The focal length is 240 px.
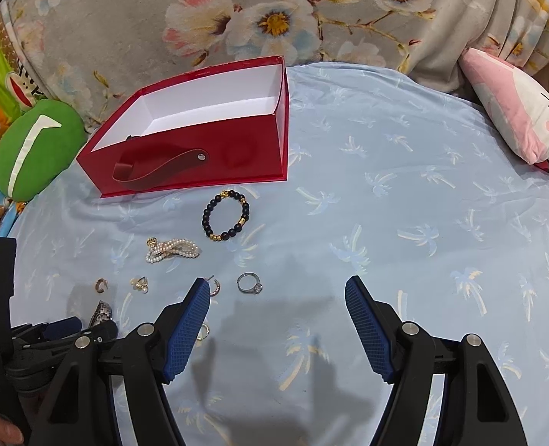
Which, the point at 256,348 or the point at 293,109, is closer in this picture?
the point at 256,348

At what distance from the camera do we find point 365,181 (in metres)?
0.28

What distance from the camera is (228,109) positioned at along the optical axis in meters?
0.43

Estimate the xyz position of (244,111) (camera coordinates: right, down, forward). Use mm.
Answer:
(-58, -212, 415)

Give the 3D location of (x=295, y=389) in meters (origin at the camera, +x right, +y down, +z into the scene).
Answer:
(0.015, 0.124, 0.145)

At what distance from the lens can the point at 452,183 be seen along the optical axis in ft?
0.85

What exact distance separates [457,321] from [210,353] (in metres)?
0.22

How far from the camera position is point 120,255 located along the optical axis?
0.25 metres

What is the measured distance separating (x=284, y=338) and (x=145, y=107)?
537 mm

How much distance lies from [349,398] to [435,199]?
0.24m

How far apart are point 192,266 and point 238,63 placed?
1.238 ft

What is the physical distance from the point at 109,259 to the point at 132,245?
4.0 centimetres

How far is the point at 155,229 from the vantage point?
268mm

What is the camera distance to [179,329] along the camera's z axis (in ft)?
0.25

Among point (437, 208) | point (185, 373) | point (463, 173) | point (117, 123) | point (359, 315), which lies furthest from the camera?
point (117, 123)

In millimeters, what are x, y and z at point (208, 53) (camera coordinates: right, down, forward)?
(-160, -403, 447)

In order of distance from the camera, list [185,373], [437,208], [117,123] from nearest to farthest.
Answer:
[185,373], [437,208], [117,123]

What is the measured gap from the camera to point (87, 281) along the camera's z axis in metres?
0.23

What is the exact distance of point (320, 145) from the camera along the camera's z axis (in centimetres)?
33.8

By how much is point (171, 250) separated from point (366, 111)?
404 mm

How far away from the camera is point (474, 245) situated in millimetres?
195

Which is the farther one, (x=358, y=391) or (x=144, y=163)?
(x=144, y=163)

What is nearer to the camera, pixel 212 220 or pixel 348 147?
pixel 212 220
